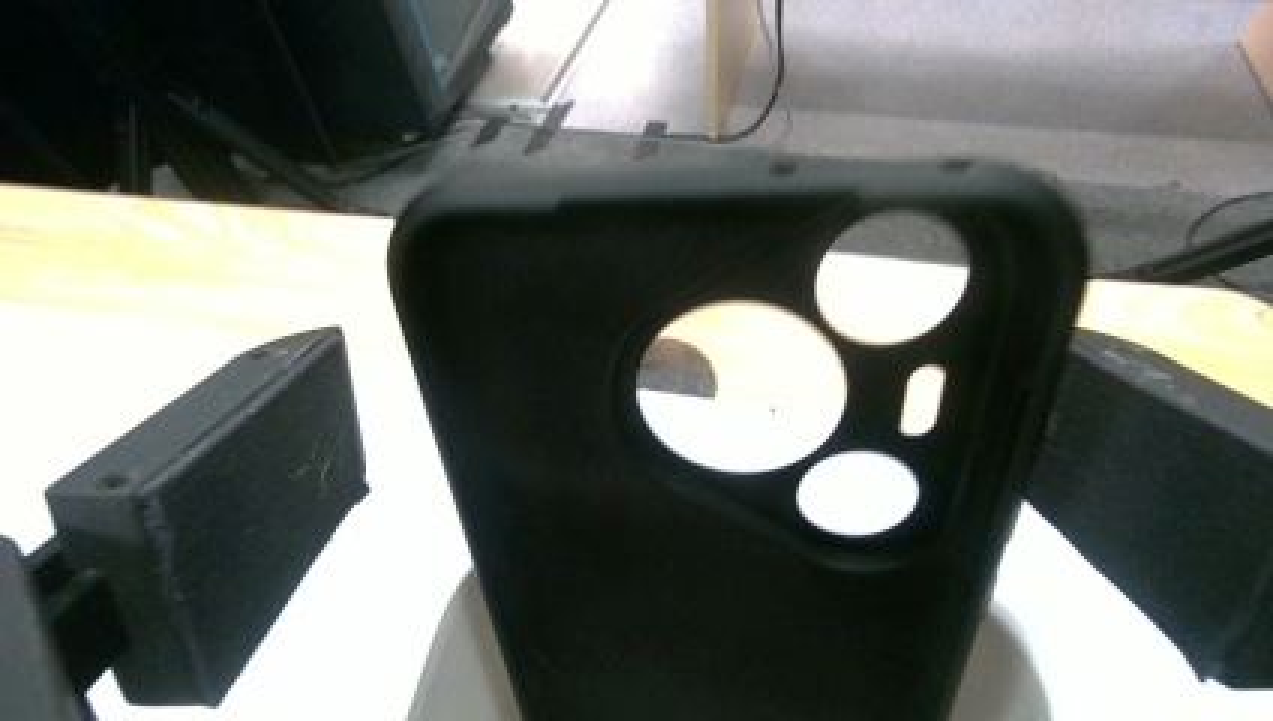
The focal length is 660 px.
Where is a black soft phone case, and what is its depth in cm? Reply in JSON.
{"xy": [686, 608], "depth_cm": 10.1}
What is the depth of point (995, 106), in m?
1.42
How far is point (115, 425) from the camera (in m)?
0.27
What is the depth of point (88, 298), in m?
0.34
